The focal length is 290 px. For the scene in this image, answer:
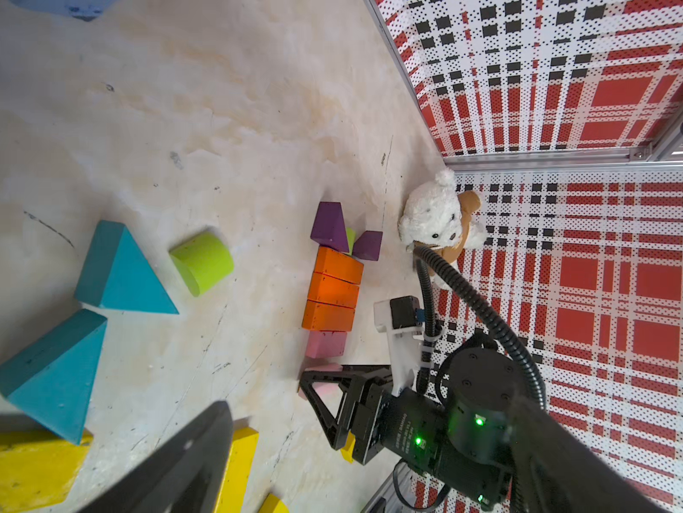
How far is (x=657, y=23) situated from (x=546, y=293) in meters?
0.498

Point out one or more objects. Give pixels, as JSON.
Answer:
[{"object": "lime stub", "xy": [349, 240]}]

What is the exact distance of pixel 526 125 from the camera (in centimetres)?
60.6

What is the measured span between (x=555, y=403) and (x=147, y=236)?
811 millimetres

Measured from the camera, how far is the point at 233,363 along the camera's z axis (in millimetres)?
259

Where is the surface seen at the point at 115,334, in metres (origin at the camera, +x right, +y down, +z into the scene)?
(-0.134, 0.044, 0.188)

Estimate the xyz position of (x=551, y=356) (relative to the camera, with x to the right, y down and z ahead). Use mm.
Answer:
(496, 220, 631)

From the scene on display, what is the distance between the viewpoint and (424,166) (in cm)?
63.1

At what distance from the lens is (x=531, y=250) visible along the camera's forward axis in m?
0.688

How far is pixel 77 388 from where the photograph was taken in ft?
0.496

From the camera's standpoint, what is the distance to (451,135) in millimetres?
708

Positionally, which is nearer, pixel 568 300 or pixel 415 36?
pixel 415 36

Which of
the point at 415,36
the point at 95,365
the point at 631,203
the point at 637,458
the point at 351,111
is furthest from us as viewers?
the point at 631,203

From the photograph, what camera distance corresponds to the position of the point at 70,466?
0.165m

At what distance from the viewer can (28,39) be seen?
14.7 centimetres

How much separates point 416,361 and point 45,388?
0.262 meters

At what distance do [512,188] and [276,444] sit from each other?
76.4 cm

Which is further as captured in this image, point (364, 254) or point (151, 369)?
point (364, 254)
